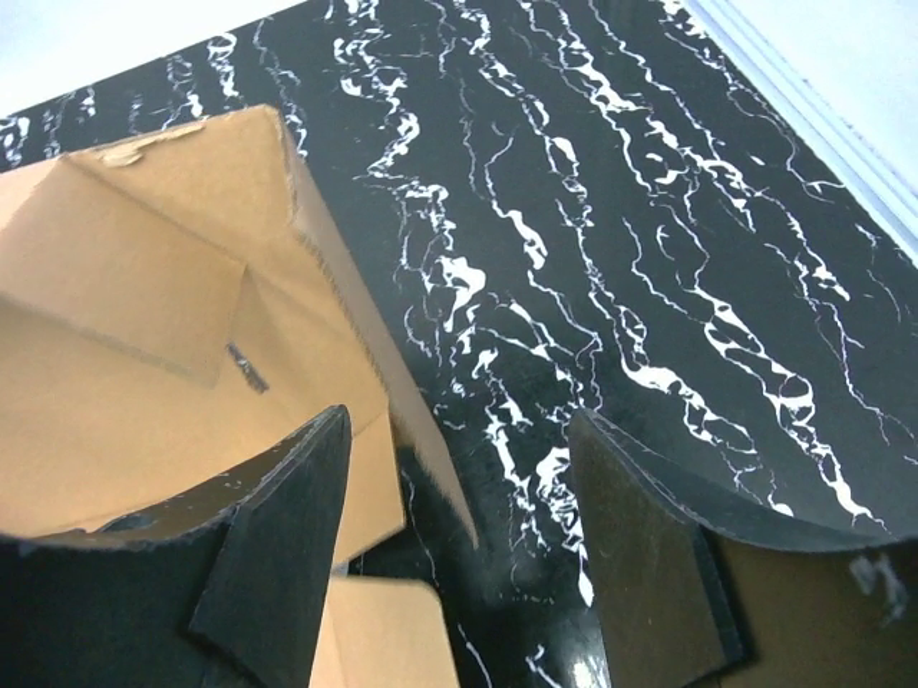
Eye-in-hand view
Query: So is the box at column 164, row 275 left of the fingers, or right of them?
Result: Left
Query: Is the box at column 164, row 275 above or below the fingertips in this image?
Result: Above
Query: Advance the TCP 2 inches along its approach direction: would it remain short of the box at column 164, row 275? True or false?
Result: False
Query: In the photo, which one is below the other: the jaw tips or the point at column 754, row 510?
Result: The point at column 754, row 510
